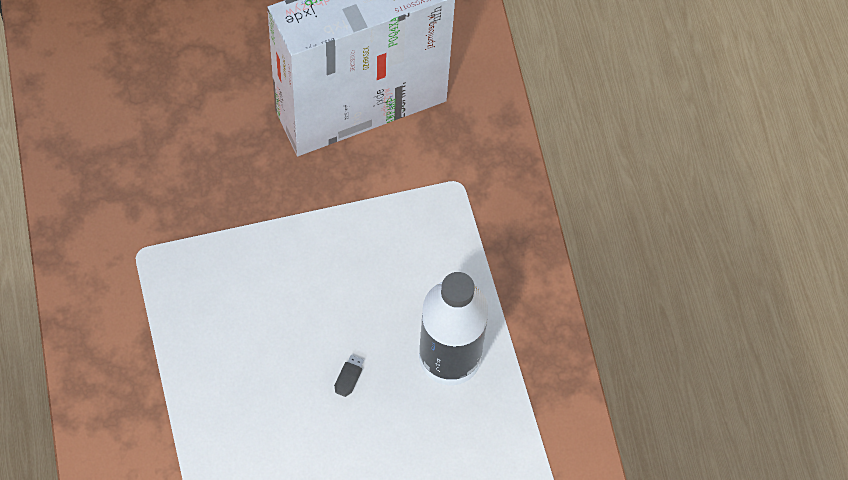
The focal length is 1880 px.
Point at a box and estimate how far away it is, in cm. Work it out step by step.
Location: (356, 64)
Opposite edges: (273, 78), (447, 78)
Span in pixels = 447 - 273 = 174 px
Physical span ~ 18.3 cm
Depth = focal length * physical span / span in pixels = 1880 * 18.3 / 174 = 197.7 cm
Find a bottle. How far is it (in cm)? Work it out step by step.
Location: (453, 330)
Opposite edges: (421, 325), (484, 331)
Span in pixels = sqrt((484 - 421)**2 + (331 - 325)**2) = 63 px
Physical span ~ 6.0 cm
Depth = focal length * physical span / span in pixels = 1880 * 6.0 / 63 = 179.0 cm
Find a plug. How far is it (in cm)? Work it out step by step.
Location: (348, 376)
Opposite edges: (340, 394), (357, 357)
Span in pixels = sqrt((357 - 340)**2 + (394 - 357)**2) = 41 px
Physical span ~ 4.1 cm
Depth = focal length * physical span / span in pixels = 1880 * 4.1 / 41 = 188.0 cm
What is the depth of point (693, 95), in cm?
291.7
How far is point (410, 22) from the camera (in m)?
1.813
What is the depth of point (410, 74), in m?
1.902
